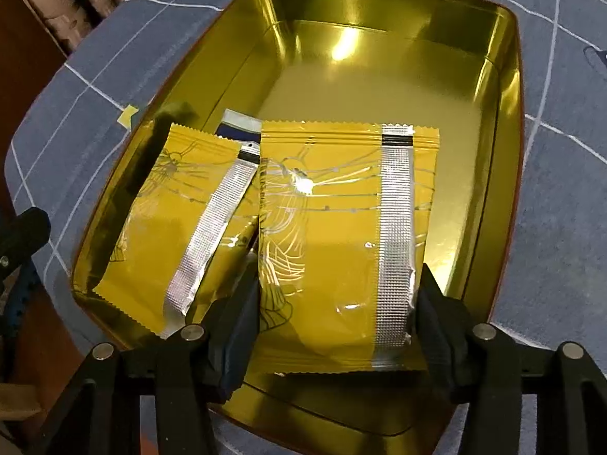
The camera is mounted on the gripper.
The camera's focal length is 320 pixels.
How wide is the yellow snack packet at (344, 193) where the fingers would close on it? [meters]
0.058 m.

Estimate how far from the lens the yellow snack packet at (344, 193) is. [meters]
0.116 m.

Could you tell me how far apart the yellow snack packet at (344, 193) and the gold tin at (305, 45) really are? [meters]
0.144 m.

